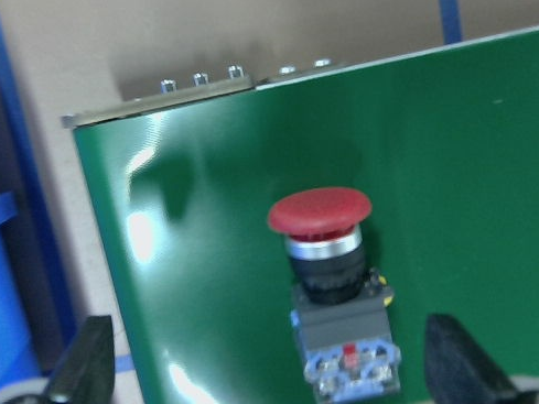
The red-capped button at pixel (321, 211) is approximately 2.2 cm in width.
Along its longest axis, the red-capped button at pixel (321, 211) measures 4.2 cm.
